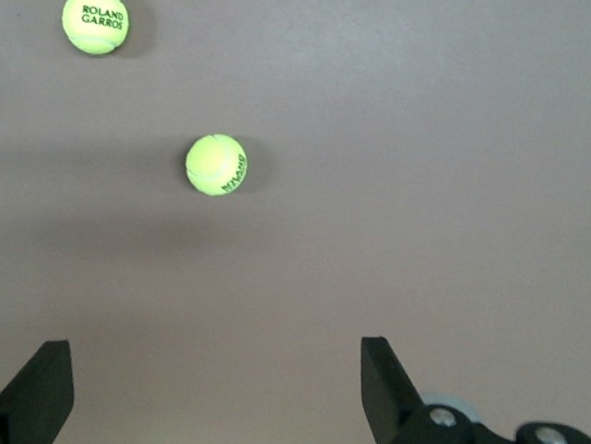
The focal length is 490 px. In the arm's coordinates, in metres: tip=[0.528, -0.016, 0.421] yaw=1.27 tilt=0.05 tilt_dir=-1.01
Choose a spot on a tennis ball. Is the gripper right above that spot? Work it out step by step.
Tennis ball: at (95, 14)
Going straight down, the gripper lands at: (246, 170)
Offset right in the image ≈ -0.151 m
Offset up in the image ≈ 0.165 m
Image right, in the arm's axes = (cos(yaw), sin(yaw)) = (cos(1.27), sin(1.27)) = (0.296, 0.955)
Image up, in the arm's axes = (-sin(yaw), cos(yaw)) = (-0.955, 0.296)
Move = offset right × image right + offset up × image up = -0.151 × (0.296, 0.955) + 0.165 × (-0.955, 0.296) = (-0.202, -0.095) m
Target = tip + move = (0.528, -0.016) + (-0.202, -0.095) = (0.326, -0.111) m
Distance to move = √((-0.202)² + (-0.095)²) = 0.223 m
Lined up (within 0.02 m)? 0.223 ≥ 0.02, so no
